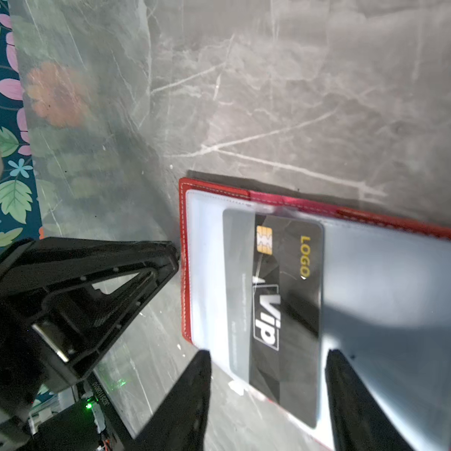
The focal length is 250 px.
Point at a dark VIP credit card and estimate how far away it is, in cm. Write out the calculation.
Pixel: (278, 339)
Edges: (270, 399), (273, 216)
Size in the image = √((273 − 270)² + (399 − 216)²) = 183 px
Physical size ≈ 9.0 cm
Distance from the camera = focal length × physical size / size in the image = 250 × 9.0 / 183 = 12.3 cm
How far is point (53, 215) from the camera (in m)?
0.395
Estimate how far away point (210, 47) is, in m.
0.126
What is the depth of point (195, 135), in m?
0.143
